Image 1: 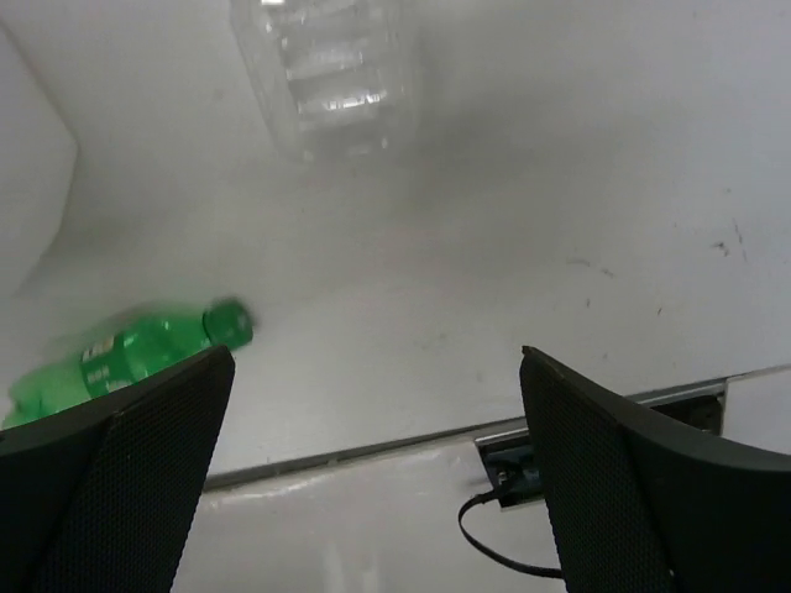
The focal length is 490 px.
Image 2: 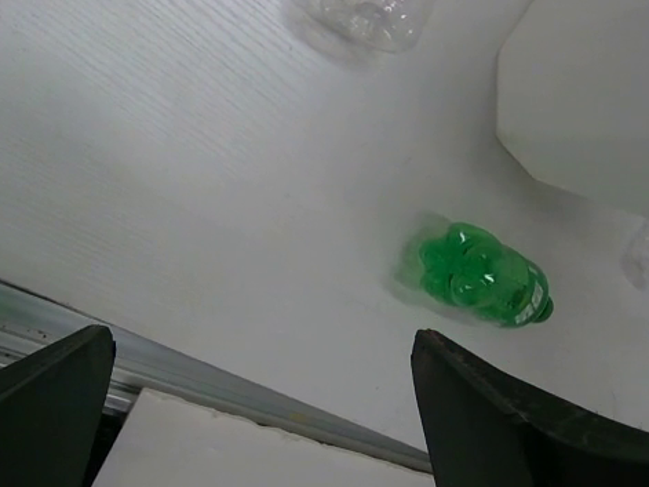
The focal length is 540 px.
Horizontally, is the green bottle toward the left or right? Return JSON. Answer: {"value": "right"}
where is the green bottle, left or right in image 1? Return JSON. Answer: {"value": "left"}
